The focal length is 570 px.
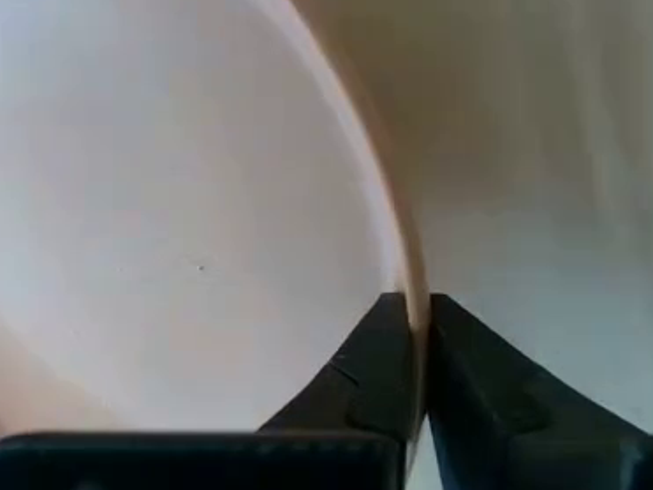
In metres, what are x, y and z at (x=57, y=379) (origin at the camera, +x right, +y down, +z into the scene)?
(-0.074, 0.037, 0.165)

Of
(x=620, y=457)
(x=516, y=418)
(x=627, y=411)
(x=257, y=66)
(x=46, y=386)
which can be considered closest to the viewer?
(x=620, y=457)

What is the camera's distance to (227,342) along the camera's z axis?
138 mm

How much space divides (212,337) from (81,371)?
0.150 feet

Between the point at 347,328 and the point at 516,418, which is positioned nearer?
the point at 516,418

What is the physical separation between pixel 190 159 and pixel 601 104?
93 mm

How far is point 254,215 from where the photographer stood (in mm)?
126

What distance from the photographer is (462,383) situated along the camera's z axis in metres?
0.073

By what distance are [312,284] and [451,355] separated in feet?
0.159

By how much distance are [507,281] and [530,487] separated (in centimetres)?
9.4

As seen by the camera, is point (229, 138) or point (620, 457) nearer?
point (620, 457)

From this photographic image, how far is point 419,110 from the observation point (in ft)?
0.452

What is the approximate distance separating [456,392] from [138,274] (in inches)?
3.78

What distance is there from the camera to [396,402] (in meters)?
0.066

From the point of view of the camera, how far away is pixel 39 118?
0.145 m

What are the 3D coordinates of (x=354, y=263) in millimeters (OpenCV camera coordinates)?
(6, 4, 116)

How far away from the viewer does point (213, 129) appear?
0.124 m

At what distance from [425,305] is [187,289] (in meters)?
0.066

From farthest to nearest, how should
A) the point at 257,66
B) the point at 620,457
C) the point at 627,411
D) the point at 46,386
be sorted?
the point at 46,386
the point at 627,411
the point at 257,66
the point at 620,457

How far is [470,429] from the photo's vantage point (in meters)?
0.070

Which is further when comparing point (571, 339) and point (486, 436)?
point (571, 339)

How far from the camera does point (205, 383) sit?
0.472ft

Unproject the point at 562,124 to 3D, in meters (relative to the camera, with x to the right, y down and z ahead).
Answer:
(0.054, -0.028, 0.126)
